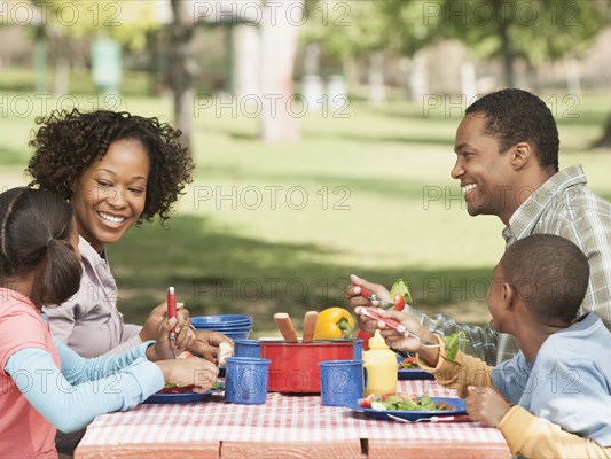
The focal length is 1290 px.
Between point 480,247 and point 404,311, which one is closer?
point 404,311

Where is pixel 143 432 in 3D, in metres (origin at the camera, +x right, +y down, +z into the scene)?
(-0.43, 0.53, 3.39)

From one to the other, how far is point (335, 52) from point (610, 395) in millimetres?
60614

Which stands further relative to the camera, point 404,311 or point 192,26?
point 192,26

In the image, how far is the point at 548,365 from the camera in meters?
3.48

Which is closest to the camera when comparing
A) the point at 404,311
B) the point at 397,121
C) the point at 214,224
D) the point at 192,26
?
the point at 404,311

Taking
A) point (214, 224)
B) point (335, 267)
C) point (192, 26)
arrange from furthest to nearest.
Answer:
1. point (192, 26)
2. point (214, 224)
3. point (335, 267)

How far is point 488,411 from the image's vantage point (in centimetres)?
345

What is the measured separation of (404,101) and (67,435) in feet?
192

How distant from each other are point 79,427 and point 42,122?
217 centimetres

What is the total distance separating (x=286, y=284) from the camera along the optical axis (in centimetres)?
1259

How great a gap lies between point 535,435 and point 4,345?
1.47 m

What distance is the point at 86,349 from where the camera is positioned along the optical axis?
480cm

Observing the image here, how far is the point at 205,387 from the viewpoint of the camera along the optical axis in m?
3.85

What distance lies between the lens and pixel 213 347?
4.57 meters

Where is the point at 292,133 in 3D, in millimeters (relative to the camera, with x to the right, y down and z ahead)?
(-301, -2283, 30656)

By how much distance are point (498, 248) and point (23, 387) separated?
11.7 meters

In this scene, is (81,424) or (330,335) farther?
(330,335)

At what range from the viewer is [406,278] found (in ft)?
41.9

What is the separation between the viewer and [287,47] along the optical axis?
1173 inches

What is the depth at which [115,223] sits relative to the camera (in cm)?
496

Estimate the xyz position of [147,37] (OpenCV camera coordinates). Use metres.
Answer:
(-7.35, -8.92, 59.69)

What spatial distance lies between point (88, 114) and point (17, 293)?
1.58 meters
